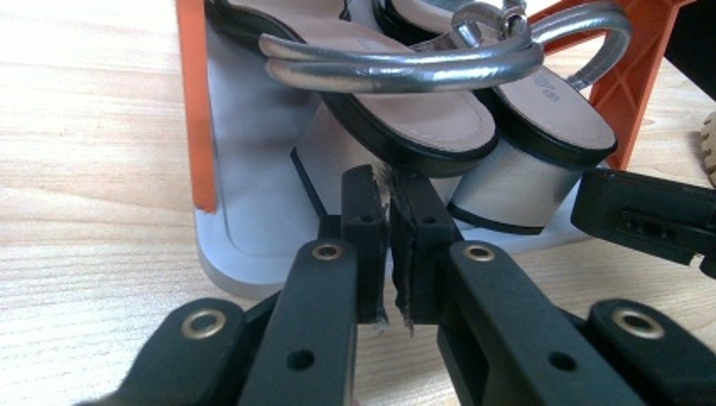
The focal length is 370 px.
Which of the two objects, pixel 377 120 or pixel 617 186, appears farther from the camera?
pixel 617 186

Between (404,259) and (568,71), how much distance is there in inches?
12.50

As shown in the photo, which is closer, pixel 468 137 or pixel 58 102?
pixel 468 137

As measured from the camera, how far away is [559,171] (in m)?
0.13

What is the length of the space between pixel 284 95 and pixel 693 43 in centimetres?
133.3

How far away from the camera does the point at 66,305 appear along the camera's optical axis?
108 millimetres

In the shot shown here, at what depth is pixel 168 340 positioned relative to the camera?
55 mm

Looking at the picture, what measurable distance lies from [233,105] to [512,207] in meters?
0.13

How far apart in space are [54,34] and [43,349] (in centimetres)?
14.4

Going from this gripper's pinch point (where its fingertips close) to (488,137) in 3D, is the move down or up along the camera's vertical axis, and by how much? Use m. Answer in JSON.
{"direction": "up", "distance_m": 0.020}

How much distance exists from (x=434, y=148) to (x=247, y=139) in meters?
0.09

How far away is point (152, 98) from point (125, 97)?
0.034 feet

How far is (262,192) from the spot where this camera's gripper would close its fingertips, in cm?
5.5

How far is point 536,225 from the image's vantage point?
16.2 cm

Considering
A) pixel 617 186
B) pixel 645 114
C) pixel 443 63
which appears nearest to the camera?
pixel 443 63

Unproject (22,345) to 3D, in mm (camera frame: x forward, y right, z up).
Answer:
(100, -91, -39)

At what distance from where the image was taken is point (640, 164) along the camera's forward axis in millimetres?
262

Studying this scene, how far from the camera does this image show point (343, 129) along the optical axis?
105 mm

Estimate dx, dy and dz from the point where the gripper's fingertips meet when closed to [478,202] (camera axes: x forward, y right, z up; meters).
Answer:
(0.039, 0.040, 0.002)

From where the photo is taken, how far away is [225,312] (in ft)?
0.20

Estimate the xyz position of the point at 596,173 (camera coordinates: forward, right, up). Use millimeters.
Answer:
(138, 91, 11)

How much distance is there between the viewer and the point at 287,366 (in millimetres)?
50

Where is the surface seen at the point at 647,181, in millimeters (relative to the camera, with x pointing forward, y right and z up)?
(132, 106, 8)

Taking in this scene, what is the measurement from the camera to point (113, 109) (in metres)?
0.15

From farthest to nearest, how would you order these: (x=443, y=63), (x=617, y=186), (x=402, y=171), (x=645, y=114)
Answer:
(x=645, y=114) → (x=617, y=186) → (x=402, y=171) → (x=443, y=63)

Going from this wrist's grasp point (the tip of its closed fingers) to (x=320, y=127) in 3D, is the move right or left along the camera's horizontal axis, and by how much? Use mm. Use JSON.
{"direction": "left", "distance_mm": 23}
